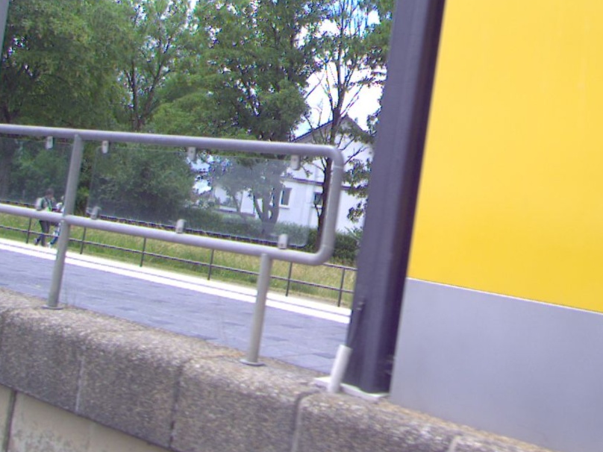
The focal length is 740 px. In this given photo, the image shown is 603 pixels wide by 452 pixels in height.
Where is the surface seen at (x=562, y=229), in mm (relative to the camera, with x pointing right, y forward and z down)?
(855, 2326, 10)

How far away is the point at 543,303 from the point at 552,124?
572mm

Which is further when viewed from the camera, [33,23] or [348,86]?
[348,86]

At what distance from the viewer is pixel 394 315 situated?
2701mm

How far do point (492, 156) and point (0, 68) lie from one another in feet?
13.1

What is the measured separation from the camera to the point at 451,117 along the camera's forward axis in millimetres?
2613

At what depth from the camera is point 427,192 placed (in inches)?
104

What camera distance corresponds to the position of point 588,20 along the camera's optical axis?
7.63ft

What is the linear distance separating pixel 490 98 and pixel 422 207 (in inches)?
19.2

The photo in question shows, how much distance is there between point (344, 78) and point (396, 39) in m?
31.8

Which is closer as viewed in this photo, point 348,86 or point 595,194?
point 595,194

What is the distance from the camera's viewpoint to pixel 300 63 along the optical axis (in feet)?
97.1

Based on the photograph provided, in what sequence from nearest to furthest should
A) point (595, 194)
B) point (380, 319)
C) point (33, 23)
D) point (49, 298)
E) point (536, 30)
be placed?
point (595, 194), point (536, 30), point (380, 319), point (49, 298), point (33, 23)

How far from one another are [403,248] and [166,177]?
46566 millimetres

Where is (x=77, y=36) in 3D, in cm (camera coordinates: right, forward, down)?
(-810, 2853, -674)

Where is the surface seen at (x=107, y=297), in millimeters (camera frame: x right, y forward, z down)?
(-1193, 4813, 436)

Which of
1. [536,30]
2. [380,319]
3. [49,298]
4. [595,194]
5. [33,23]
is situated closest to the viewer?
[595,194]

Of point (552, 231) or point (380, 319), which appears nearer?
point (552, 231)

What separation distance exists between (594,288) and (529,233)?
0.92 ft

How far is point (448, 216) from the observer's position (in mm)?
2594

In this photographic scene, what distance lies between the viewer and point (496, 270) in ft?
8.03

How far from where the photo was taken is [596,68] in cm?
230

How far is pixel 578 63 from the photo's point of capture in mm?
2345
